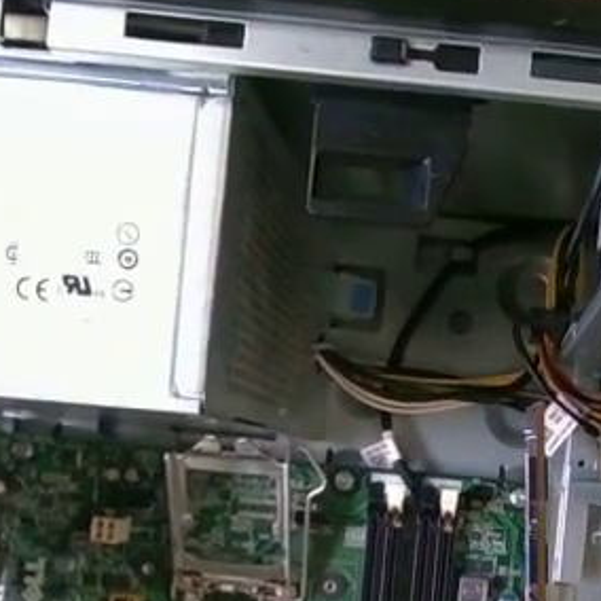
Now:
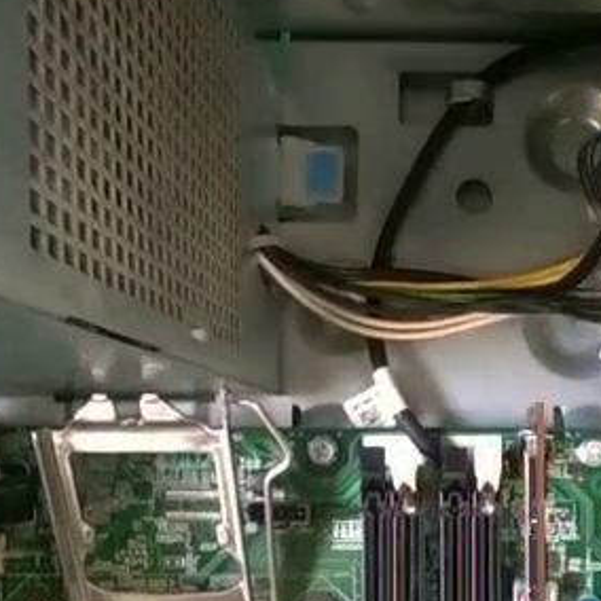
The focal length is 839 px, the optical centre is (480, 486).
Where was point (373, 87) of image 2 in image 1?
[399, 243]
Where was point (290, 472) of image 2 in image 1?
[323, 493]
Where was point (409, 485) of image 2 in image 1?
[398, 508]
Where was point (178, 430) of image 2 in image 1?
[255, 461]
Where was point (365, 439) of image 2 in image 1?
[372, 475]
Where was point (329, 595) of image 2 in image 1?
[339, 575]
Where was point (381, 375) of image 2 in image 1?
[388, 435]
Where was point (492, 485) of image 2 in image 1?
[450, 513]
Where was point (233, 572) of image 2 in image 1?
[279, 554]
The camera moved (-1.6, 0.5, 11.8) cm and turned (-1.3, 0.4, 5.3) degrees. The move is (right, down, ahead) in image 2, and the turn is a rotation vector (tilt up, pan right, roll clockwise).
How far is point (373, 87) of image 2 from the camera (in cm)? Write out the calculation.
Match in image 1: (399, 243)
Lens distortion: small
Corrected for the turn = (399, 243) rotated by (1.3, -0.4, -5.3) degrees = (369, 231)
Disparity in y = 231 - 87 = 144 px
Pixels from centre = 231 - 486 = -255 px
Depth = (focal length * move down - pixels from centre * move ahead) / disparity = (839 * 0.5 - (-255) * 11.8) / 144 = (419.5 - (-3009)) / 144 = 3428.5 / 144 = 23.8 cm
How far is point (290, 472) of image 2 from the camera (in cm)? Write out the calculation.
Match in image 1: (323, 493)
Lens distortion: small
Corrected for the turn = (323, 493) rotated by (1.3, -0.4, -5.3) degrees = (317, 489)
Disparity in x = 317 - 290 = 27 px
Pixels from centre = 317 - 480 = -163 px
Depth = (focal length * move right - pixels from centre * move ahead) / disparity = (839 * (-1.6) - (-163) * 11.8) / 27 = (-1342.4 - (-1923.4)) / 27 = 581 / 27 = 21.5 cm
